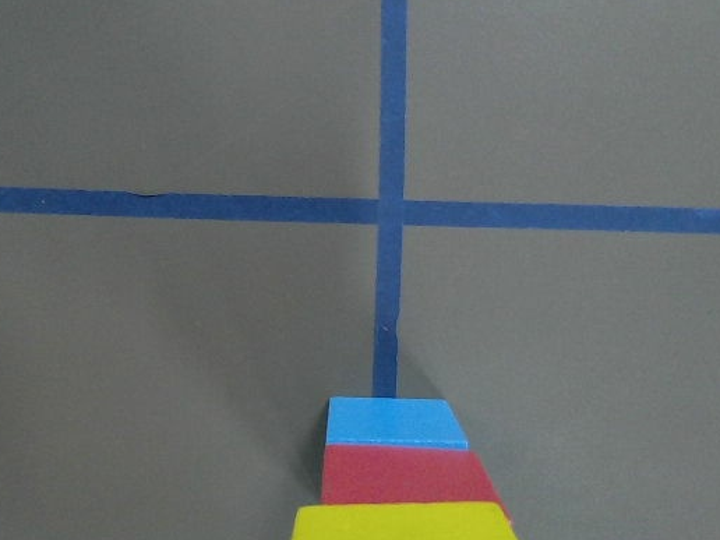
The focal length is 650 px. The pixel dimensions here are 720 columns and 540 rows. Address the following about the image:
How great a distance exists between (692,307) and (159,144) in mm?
227

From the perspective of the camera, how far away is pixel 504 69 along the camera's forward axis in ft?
0.84

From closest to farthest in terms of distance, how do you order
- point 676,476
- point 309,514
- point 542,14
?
point 309,514
point 542,14
point 676,476

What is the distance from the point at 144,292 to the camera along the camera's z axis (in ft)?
0.87

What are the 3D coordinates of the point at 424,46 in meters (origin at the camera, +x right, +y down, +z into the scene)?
(0.025, -0.088, 0.255)

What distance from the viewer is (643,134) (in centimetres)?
25.9

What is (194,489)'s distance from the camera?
27.3 cm

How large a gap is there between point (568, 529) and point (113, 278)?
0.22m

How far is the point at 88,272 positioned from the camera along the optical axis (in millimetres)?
263

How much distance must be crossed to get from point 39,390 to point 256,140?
0.14 metres

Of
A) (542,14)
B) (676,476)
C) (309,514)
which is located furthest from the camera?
(676,476)

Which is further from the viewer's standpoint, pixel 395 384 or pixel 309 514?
pixel 395 384

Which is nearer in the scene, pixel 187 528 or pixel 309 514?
pixel 309 514

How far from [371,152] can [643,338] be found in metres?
0.14

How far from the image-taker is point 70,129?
257 millimetres

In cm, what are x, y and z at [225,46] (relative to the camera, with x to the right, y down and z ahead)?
(-5.3, -8.7, 25.4)

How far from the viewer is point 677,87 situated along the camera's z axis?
0.26 metres

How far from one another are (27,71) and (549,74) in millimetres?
205

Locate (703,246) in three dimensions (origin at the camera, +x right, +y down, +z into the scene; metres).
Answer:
(0.140, -0.010, 0.264)

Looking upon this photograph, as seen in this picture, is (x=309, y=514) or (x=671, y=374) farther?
(x=671, y=374)

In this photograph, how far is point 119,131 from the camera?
25.7 cm

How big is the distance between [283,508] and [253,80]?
17.7cm

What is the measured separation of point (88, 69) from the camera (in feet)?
0.83
